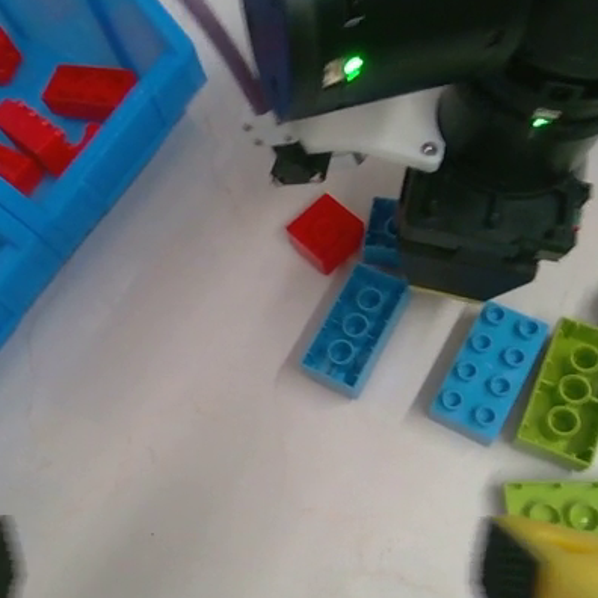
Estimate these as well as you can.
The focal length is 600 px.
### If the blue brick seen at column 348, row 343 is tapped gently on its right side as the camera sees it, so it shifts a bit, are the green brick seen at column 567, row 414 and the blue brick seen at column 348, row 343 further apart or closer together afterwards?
Further apart

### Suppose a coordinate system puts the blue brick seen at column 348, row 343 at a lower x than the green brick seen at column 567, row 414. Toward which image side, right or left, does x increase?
Right

